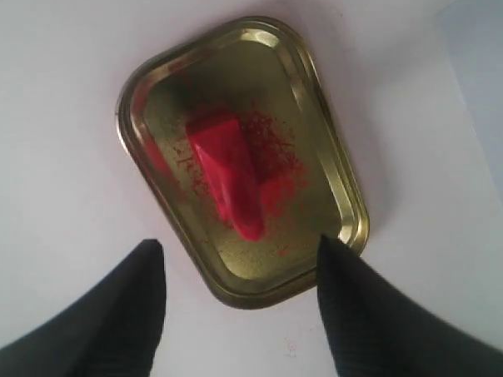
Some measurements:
Question: Before approaching the gold tin lid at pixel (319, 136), how far must I move horizontally and vertically to be lined up? Spell it out.
Answer: Right four centimetres, up two centimetres

Question: Teleop check — nudging the hand 15 centimetres forward, would it still be short of the gold tin lid?
Answer: No

Question: How far ahead of the fingertips, in the direction they point, is the red stamp? Spell it out.
Answer: Three centimetres

